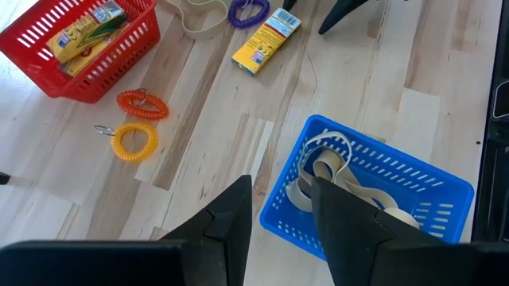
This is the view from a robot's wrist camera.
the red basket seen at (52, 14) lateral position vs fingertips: left by 25.8 cm
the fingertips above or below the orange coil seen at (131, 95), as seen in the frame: below
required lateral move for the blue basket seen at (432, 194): right
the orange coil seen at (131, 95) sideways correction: left by 16.2 cm
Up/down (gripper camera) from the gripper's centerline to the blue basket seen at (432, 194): down
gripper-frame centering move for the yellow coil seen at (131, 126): left by 15.9 cm; down by 2.9 cm
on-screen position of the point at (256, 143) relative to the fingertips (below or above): above
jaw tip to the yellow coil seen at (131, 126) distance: 25.5 cm
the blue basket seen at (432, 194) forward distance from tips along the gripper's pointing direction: 12.1 cm
